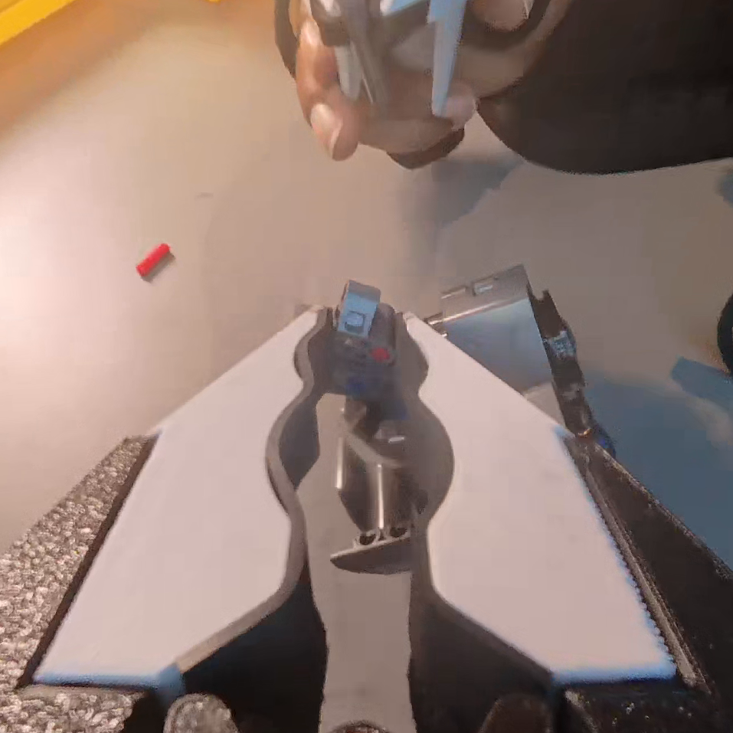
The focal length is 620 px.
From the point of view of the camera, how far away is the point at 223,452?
0.093 m

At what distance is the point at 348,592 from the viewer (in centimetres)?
17.3

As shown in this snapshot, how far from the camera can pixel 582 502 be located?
84 millimetres

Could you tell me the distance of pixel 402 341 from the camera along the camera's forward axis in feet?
0.422

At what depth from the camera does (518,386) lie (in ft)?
0.496

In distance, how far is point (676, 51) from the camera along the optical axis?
29.2 cm

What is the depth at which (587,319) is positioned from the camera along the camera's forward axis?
0.802 ft

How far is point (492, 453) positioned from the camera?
0.304 feet

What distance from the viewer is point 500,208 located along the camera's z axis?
28.0 centimetres
